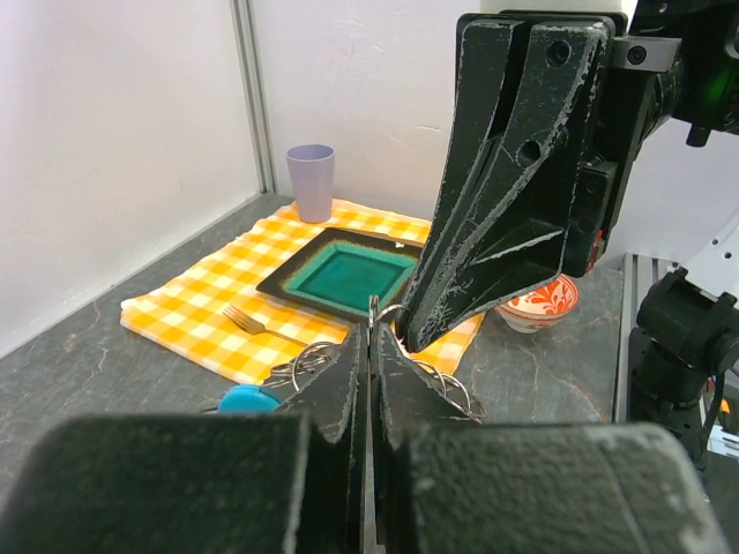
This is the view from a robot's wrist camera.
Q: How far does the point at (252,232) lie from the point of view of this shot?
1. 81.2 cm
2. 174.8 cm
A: 1. 81.2 cm
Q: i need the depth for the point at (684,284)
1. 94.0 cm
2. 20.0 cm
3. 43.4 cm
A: 3. 43.4 cm
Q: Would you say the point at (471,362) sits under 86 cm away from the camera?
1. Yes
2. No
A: 1. Yes
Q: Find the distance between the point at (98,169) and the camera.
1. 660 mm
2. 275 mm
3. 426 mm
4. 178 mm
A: 1. 660 mm
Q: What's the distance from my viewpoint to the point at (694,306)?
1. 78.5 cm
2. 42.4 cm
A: 2. 42.4 cm
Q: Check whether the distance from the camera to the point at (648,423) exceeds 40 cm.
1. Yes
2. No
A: 1. Yes
